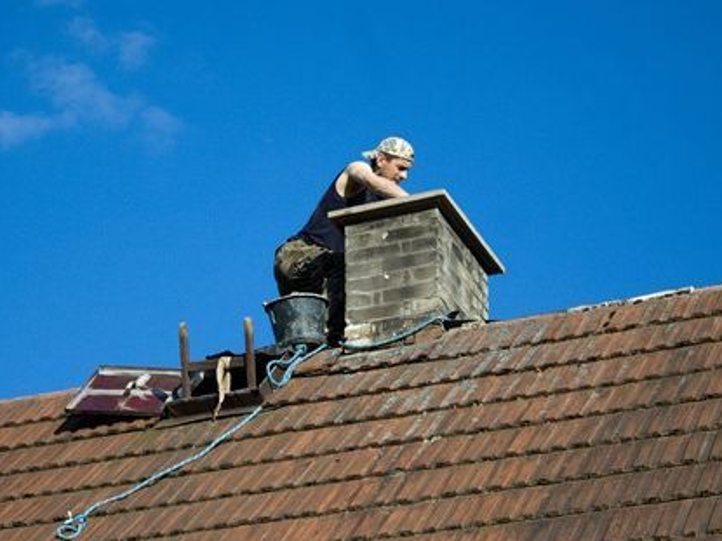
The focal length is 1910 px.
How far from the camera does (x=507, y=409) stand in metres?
10.7

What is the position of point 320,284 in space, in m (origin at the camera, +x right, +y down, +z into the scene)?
(-0.28, 0.10, 13.20)

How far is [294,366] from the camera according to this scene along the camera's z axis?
12.1 meters

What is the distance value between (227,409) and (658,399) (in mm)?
2906

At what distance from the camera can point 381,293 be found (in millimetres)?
12534

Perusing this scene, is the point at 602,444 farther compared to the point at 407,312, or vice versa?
the point at 407,312

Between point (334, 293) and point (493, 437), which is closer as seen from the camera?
point (493, 437)

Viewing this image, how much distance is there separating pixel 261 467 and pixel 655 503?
103 inches

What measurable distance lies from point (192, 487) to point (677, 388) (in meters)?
2.85

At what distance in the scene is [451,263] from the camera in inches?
499

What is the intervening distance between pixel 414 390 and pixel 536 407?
96 cm

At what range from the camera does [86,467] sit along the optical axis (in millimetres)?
11672

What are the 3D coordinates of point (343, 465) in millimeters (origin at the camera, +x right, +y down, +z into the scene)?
(-98, 1092, 10706)

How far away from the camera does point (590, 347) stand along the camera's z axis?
36.6ft

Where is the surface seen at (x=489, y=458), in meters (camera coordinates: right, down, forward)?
(0.69, 1.01, 10.26)

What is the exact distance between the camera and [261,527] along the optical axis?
10.3m

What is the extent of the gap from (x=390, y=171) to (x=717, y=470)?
4.57 m

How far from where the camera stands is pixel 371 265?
12662 mm

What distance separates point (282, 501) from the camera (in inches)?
415

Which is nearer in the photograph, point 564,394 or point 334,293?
point 564,394

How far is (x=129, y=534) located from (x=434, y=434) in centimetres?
180
